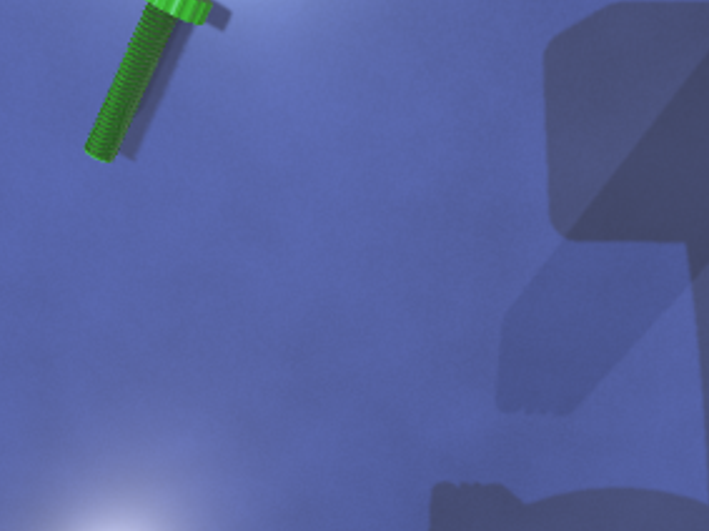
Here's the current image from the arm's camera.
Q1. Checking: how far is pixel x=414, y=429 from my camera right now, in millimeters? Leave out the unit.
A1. 162

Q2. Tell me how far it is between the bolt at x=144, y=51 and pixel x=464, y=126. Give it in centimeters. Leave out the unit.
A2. 6.0

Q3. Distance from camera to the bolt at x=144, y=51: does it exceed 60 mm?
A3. yes

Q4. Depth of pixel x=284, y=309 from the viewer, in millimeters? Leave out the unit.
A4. 154

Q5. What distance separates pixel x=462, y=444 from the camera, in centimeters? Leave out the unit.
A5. 16.3

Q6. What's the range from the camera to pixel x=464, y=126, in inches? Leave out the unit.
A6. 5.4

